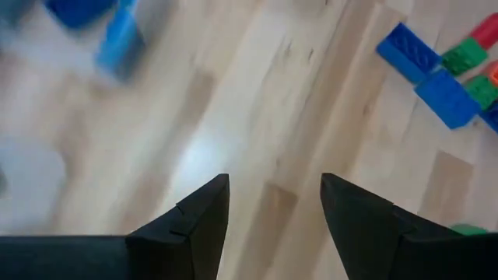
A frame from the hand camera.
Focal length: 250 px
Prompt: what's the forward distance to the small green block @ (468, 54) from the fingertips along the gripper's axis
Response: 204 mm more.

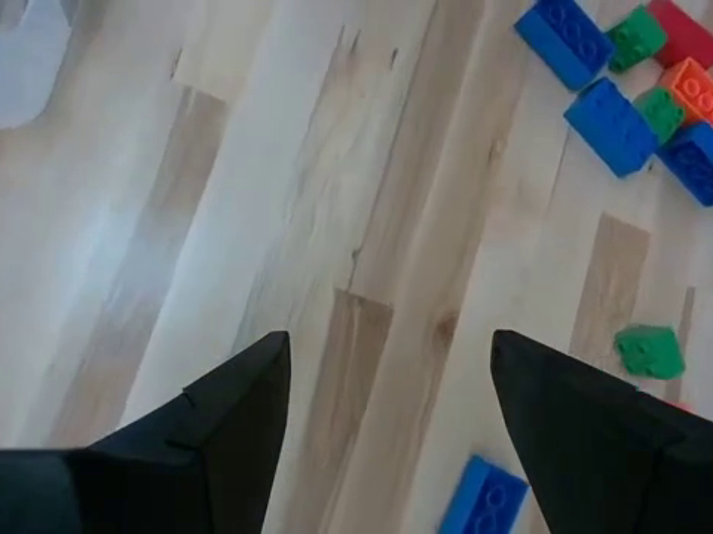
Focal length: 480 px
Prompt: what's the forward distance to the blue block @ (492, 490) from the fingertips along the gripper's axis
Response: 126 mm more.

